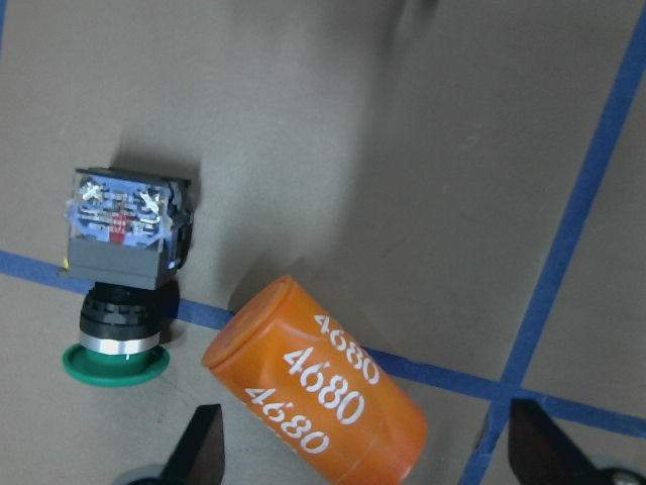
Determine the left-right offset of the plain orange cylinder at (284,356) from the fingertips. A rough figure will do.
Left 0.03 m
